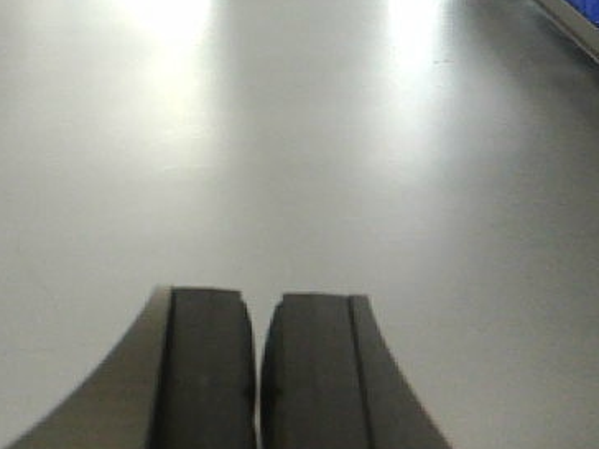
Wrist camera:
estimated depth of point (570, 444)	4.5 ft.
point (566, 142) distance to camera	7.0 ft.
real distance point (586, 331) to point (570, 444)	0.9 ft.
camera-to-point (313, 119) distance	7.3 ft.
